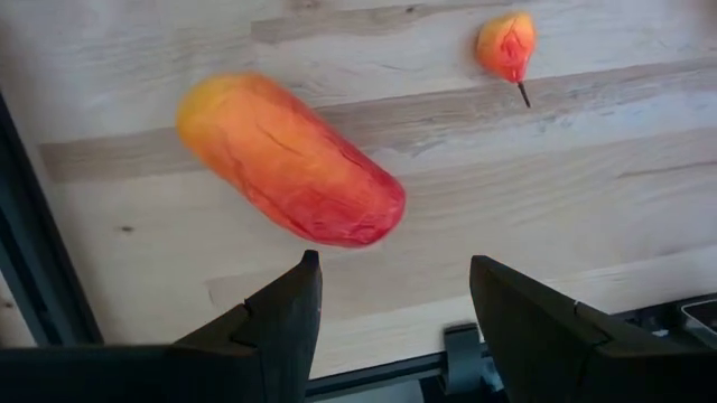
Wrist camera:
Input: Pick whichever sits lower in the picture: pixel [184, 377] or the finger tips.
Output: In the picture, pixel [184, 377] appears lower than the finger tips.
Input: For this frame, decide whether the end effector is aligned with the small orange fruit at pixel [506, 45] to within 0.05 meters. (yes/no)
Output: No
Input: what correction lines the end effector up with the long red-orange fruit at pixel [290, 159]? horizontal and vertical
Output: Go 0.040 meters left and 0.022 meters up.
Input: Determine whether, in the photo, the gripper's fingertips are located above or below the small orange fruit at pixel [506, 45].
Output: The gripper's fingertips appear below the small orange fruit at pixel [506, 45] in the photo.
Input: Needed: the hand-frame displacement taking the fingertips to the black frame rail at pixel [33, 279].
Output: 0.178 meters left, 0.043 meters down and 0.063 meters forward, relative to the hand.
